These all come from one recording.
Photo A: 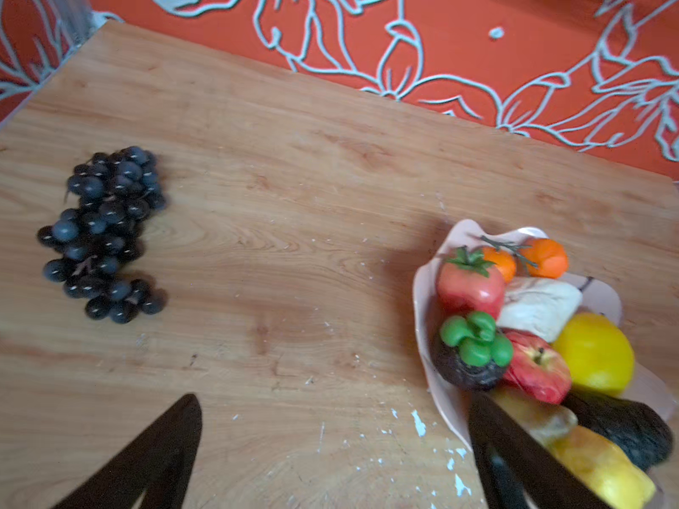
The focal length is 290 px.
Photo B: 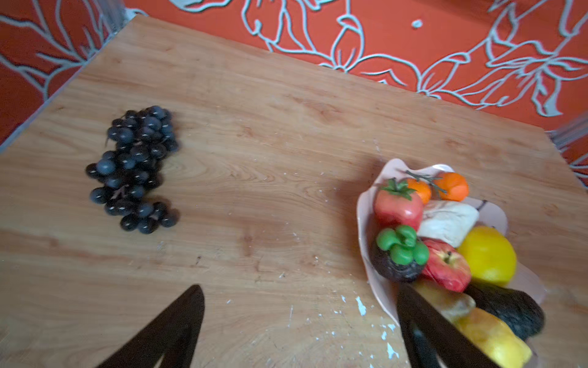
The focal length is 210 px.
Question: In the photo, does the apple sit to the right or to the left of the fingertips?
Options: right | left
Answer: right

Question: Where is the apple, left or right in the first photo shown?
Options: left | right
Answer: right

